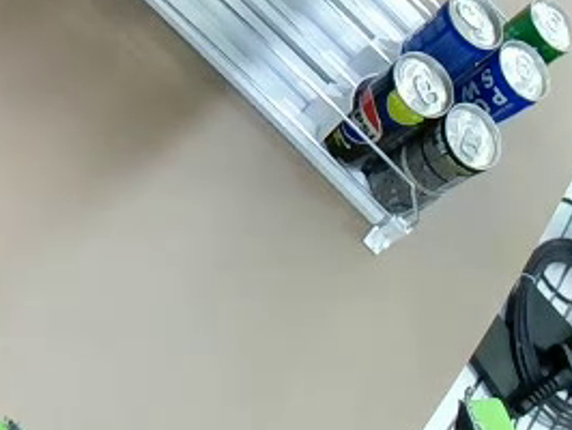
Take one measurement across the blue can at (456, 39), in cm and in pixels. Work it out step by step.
Actual span ~ 4.9 cm
Edges: (434, 17), (480, 63)
Span in pixels = sqrt((480 - 434)**2 + (63 - 17)**2) = 65 px
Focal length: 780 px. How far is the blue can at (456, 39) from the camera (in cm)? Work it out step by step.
Distance = focal length * actual span / span in pixels = 780 * 4.9 / 65 = 58.8 cm
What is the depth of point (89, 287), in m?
0.55
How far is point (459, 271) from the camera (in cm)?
65.3
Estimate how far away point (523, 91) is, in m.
0.55
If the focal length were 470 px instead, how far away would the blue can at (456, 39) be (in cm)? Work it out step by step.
Distance = focal length * actual span / span in pixels = 470 * 4.9 / 65 = 35.4 cm
